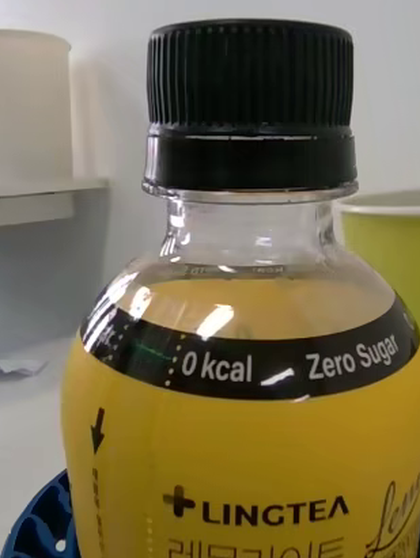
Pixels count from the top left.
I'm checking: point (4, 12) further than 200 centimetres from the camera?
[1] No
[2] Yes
1
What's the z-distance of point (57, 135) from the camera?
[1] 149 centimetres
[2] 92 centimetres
2
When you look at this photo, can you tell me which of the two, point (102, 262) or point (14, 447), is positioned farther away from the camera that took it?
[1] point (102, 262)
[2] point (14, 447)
1
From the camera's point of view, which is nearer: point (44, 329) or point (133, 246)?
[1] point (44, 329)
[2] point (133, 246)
2
